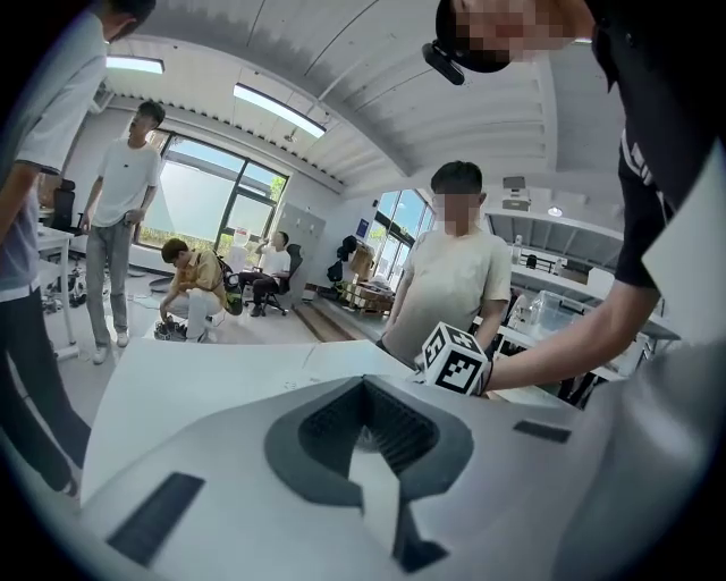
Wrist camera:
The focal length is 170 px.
Tell me whether point (226,216) is closer to the camera than point (313,292). Reply YES or NO.
YES
Estimate the true distance between point (222,193) and point (326,283). Roughly is fine.
291cm
Point (378,150) to point (351,185), how far? Roughly is fine.
165cm
Which sits in front relative to the camera, point (222,193) or point (351,185)?
point (222,193)
how about point (378,150), is it farther than 90cm from the camera
Reply YES or NO.
YES
